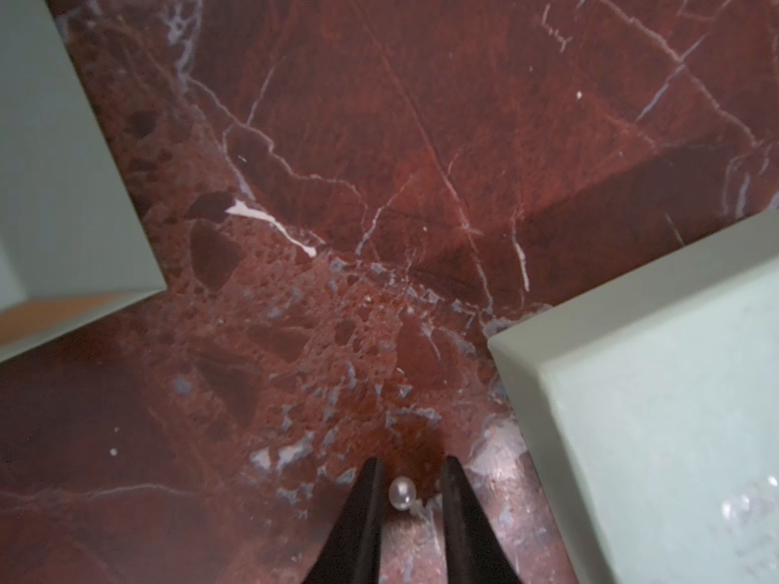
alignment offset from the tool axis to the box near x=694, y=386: 55 millimetres right, 44 millimetres up
